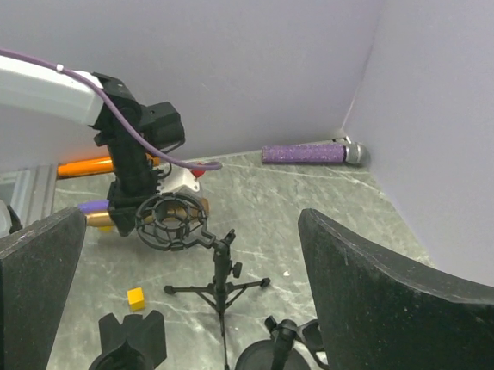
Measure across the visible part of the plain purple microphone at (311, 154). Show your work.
True size ~ 23.7 cm
Opposite edges: (262, 154), (366, 154)
Apparent size = 366 - 262 = 104 px
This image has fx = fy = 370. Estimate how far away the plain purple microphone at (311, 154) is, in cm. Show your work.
Depth = focal length * true size / apparent size = 370 * 23.7 / 104 = 84.3 cm
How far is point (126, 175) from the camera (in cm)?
59.1
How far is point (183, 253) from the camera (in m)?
0.705
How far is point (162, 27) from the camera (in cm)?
70.0
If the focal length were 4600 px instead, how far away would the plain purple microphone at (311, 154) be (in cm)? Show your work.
Depth = focal length * true size / apparent size = 4600 * 23.7 / 104 = 1048.3 cm
